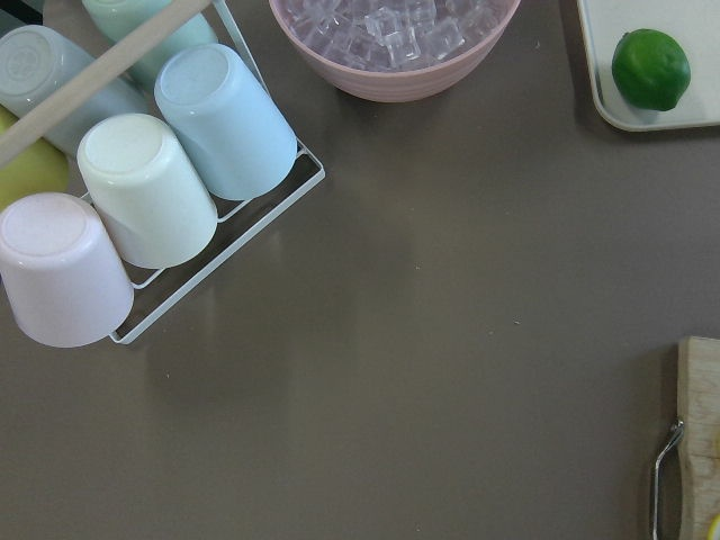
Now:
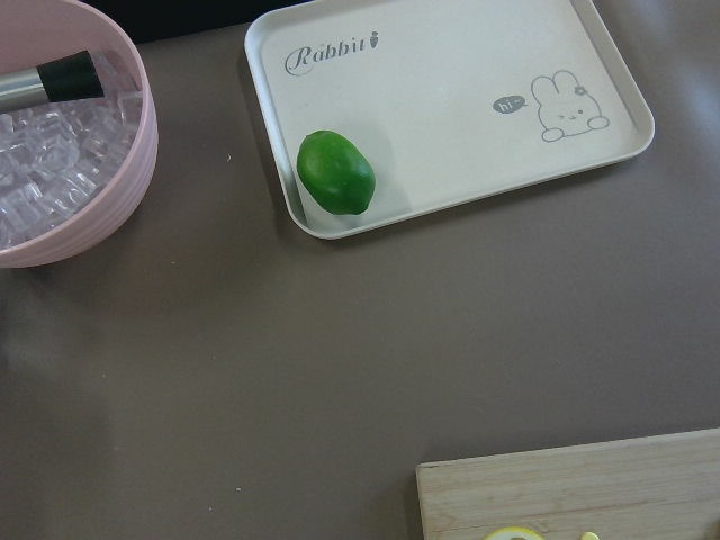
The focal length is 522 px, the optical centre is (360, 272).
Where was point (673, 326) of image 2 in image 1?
out of view
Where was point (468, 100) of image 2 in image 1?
out of view
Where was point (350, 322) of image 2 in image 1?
[634, 206]
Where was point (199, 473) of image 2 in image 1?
[483, 301]
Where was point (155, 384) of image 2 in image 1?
[453, 224]
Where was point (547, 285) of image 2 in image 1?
out of view
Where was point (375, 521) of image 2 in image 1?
[633, 374]
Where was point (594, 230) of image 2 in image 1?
out of view
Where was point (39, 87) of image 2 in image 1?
out of view
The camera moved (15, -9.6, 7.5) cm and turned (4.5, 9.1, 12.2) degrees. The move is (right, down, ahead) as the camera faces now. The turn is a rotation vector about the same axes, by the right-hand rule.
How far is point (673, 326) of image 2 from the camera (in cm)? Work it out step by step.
In image 1: out of view, so can't triangulate
Depth: about 38.7 cm
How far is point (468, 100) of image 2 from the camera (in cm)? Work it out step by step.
In image 1: out of view, so can't triangulate
Depth: about 44.4 cm
